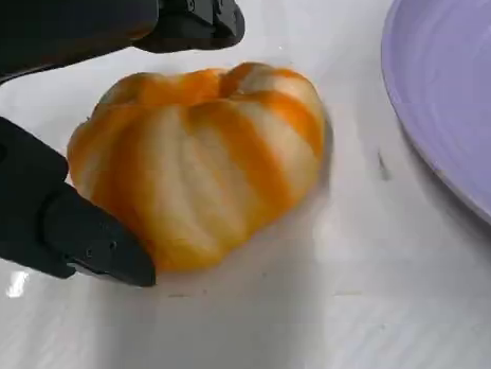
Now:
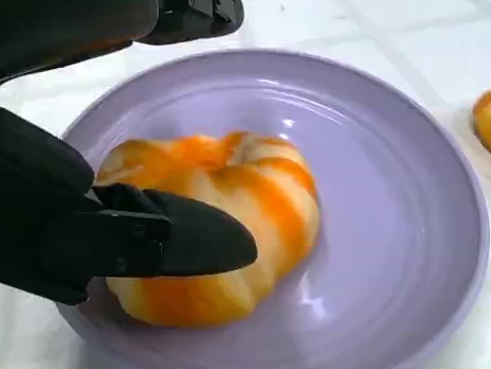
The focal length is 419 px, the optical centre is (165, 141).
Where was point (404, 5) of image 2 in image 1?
out of view
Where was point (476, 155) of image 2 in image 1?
out of view
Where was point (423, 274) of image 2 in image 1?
out of view
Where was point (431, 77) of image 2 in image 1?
out of view
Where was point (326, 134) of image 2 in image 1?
out of view
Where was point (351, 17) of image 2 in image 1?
out of view
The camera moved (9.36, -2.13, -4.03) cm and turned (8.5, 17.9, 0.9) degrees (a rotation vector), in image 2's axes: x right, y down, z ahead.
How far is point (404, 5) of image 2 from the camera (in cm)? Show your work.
Match in image 1: out of view, so can't triangulate
Estimated depth ≈ 32.1 cm
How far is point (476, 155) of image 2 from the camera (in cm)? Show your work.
Match in image 1: out of view, so can't triangulate
Estimated depth ≈ 21.3 cm
